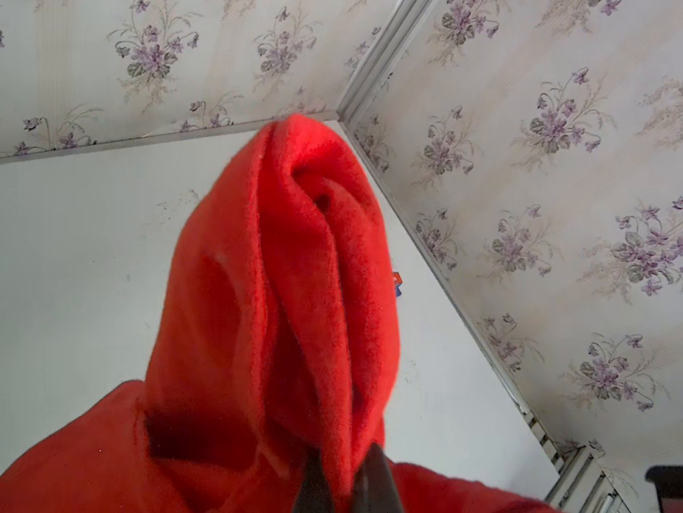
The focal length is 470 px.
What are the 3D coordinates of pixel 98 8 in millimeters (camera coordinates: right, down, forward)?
(-291, -278, 540)

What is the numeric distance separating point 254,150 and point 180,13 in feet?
2.007

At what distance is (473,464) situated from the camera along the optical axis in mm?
722

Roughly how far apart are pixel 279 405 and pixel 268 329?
0.014 m

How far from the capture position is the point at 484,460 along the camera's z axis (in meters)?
0.732

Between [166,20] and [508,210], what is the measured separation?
0.609 metres

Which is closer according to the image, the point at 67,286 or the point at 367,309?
the point at 367,309

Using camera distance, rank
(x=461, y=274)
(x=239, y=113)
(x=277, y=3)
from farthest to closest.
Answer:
(x=461, y=274), (x=239, y=113), (x=277, y=3)

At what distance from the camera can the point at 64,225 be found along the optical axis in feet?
1.944

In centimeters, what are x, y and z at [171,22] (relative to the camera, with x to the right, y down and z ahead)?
(-23.0, -29.6, 61.0)

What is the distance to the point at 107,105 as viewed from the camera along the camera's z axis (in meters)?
0.655

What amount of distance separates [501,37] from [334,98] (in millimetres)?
355

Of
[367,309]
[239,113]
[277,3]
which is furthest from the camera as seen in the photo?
[239,113]

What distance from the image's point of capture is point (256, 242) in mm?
94

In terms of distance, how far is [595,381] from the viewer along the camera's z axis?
0.801 metres

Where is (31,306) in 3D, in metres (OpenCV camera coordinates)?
(-0.342, 0.048, 0.537)

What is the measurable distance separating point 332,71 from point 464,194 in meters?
0.334

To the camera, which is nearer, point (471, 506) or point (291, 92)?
point (471, 506)

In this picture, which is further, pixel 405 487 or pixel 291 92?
pixel 291 92

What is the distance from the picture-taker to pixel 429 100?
867mm

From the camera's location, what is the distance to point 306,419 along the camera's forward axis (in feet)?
0.313

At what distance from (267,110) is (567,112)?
0.514 meters

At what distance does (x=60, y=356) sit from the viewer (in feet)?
1.741
